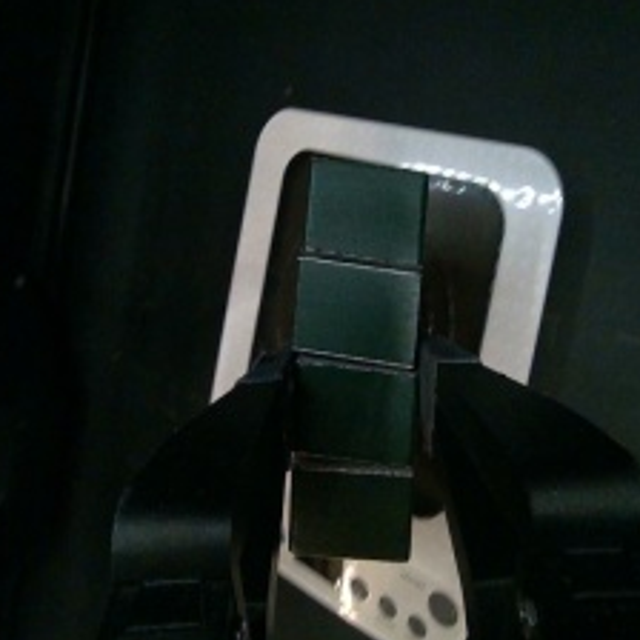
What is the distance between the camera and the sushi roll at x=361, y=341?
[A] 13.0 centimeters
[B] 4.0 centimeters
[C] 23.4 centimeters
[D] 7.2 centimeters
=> A
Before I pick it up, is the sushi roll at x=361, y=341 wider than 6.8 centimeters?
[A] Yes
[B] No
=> B
